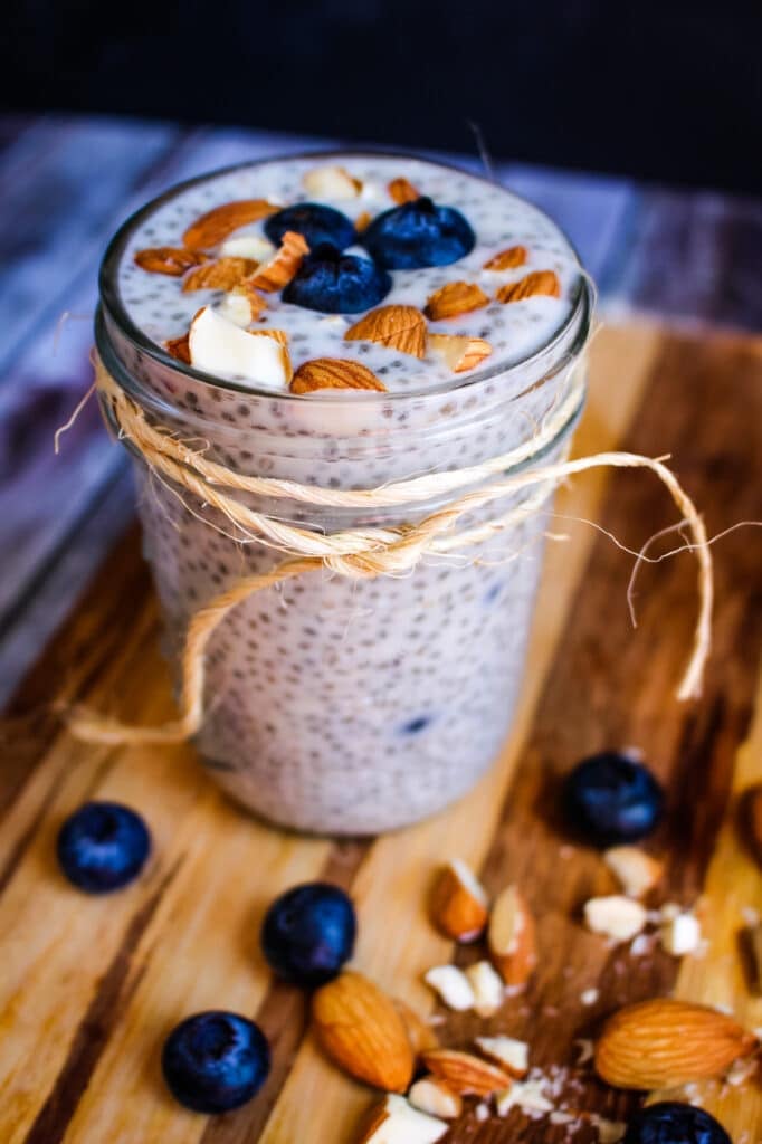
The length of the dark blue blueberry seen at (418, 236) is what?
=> My estimate is 17 millimetres.
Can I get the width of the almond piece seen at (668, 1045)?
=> Best guess: 13 millimetres.
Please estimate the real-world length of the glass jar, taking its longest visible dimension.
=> It comes to about 100 millimetres.
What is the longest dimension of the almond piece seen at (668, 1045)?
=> It comes to about 24 millimetres.
